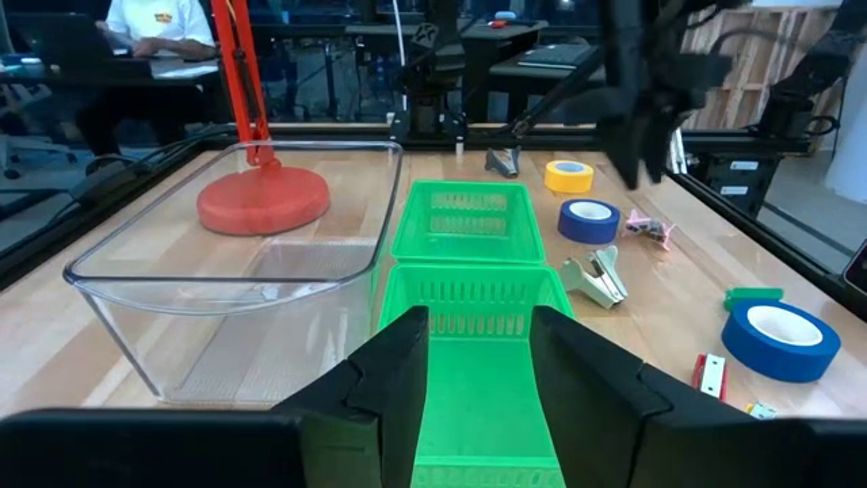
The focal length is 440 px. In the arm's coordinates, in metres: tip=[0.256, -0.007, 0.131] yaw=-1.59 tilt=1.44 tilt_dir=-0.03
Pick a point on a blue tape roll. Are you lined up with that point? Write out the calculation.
Blue tape roll: pixel (778, 339)
Where the gripper would land, going straight down: below the image
Offset right in the image ≈ 0.233 m
Offset up in the image ≈ 0.153 m
Image right, in the arm's axes = (cos(yaw), sin(yaw)) = (cos(-1.59), sin(-1.59)) = (-0.019, -1.000)
Image up, in the arm's axes = (-sin(yaw), cos(yaw)) = (1.000, -0.019)
Move = offset right × image right + offset up × image up = 0.233 × (-0.019, -1.000) + 0.153 × (1.000, -0.019) = (0.149, -0.236) m
Target = tip + move = (0.256, -0.007) + (0.149, -0.236) = (0.405, -0.243) m
Distance to move = √(0.149² + (-0.236)²) = 0.279 m
Lined up (within 0.02 m)? 0.279 ≥ 0.02, so no
